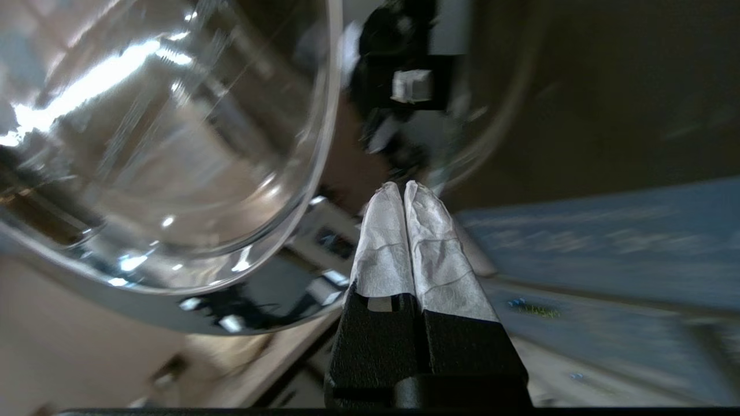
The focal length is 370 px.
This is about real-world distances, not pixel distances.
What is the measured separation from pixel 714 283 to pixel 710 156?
0.295 feet

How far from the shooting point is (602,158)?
21.4 cm

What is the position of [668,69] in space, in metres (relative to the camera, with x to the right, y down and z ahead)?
(0.127, -0.060, 0.162)

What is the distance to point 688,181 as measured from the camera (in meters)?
0.19

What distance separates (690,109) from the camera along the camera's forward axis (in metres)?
0.17

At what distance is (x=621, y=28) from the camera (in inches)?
6.47

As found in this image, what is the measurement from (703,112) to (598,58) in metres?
0.05

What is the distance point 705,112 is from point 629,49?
4.2cm

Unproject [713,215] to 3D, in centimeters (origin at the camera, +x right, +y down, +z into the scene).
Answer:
(17.2, 0.3, 18.9)

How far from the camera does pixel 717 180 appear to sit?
177 mm

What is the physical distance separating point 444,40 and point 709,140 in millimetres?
148

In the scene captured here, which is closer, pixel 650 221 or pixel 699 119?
pixel 699 119

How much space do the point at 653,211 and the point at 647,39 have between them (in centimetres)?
10.0

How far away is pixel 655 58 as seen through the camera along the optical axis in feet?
0.53

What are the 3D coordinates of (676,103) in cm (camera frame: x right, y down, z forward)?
(13.6, -4.7, 16.8)

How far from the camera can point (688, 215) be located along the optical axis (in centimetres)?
19.9

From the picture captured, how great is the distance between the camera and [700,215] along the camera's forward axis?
0.638ft

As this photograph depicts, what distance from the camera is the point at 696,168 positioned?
0.592 feet

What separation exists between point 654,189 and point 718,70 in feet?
0.23
